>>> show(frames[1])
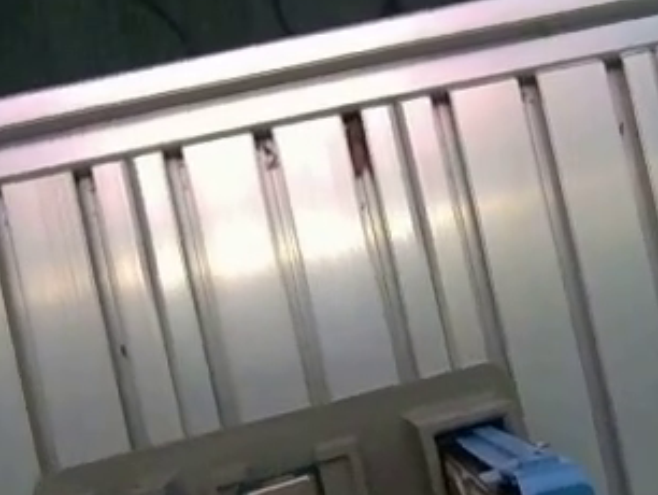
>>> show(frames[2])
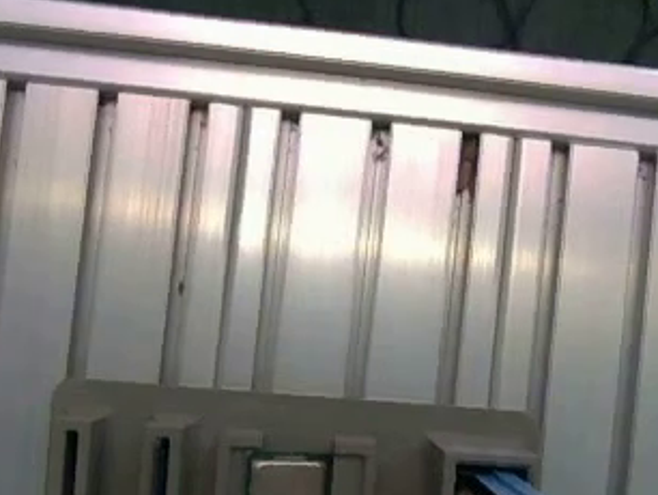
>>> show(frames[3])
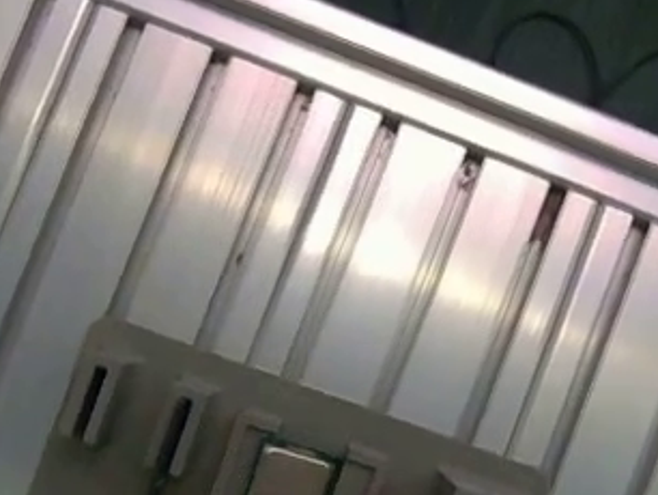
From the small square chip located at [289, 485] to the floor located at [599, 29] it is 107.6 cm.
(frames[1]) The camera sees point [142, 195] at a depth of 37.7 cm.
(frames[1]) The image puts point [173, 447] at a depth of 35.6 cm.
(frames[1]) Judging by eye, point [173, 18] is 124.4 cm from the camera.
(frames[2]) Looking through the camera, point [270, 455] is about 34.7 cm away.
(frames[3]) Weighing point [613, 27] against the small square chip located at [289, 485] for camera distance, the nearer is the small square chip located at [289, 485].
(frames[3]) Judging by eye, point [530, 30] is 124.9 cm from the camera.
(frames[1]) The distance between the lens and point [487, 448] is 27.9 cm.
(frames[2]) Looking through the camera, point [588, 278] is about 37.5 cm away.
